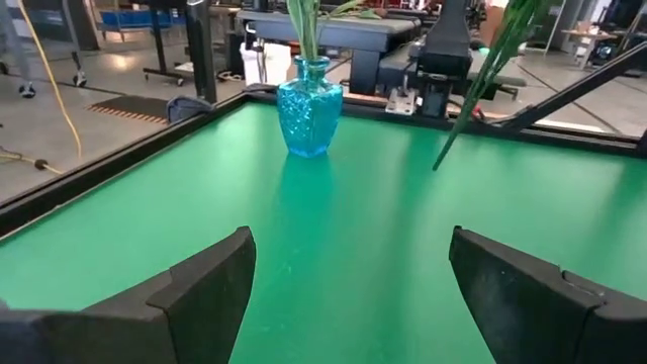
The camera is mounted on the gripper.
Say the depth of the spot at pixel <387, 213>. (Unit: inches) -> 13.6
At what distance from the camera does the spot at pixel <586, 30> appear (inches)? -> 217.0
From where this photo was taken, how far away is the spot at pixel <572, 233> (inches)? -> 13.3
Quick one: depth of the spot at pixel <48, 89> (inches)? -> 130.4
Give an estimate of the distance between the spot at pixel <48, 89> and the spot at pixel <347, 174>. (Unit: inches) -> 165.1
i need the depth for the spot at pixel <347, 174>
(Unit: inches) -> 16.3
